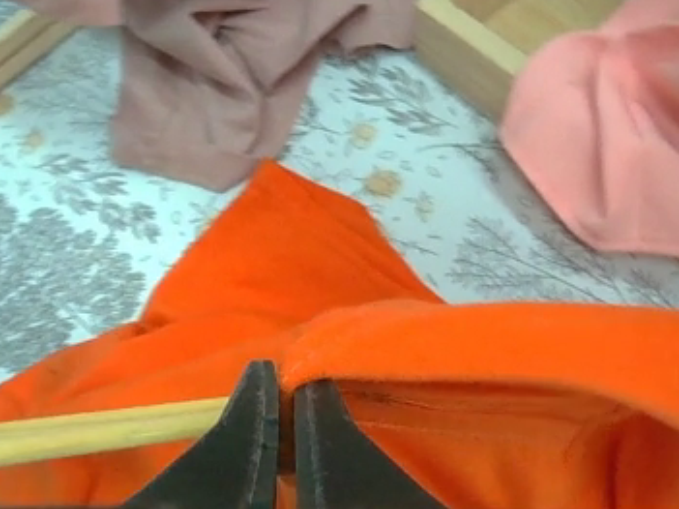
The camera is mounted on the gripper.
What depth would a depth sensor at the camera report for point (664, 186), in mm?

374 millimeters

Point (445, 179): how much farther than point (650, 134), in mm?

75 millimeters

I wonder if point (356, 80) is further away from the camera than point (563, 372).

yes

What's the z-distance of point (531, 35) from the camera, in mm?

487 millimeters

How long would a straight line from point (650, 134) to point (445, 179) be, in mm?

117 millimeters

